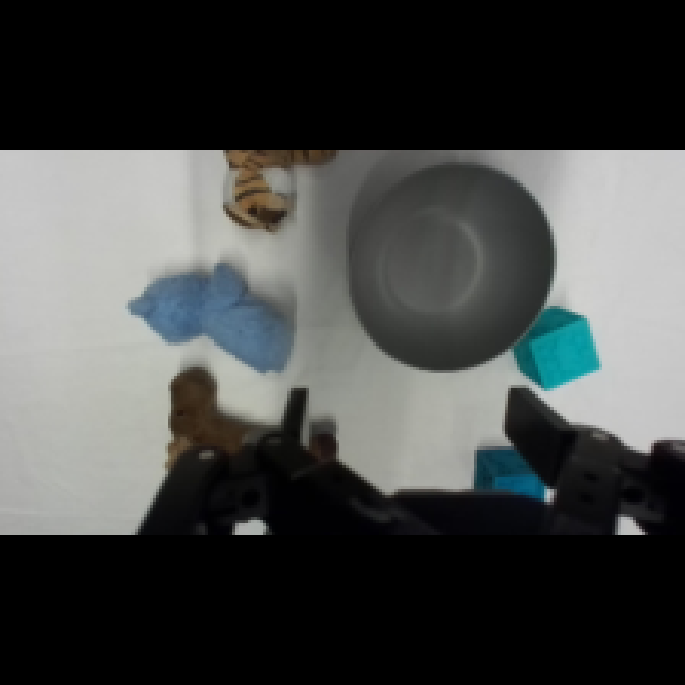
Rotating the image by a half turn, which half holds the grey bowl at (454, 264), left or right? left
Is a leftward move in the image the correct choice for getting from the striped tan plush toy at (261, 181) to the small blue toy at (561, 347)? no
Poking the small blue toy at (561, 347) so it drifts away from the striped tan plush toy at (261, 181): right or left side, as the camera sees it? left
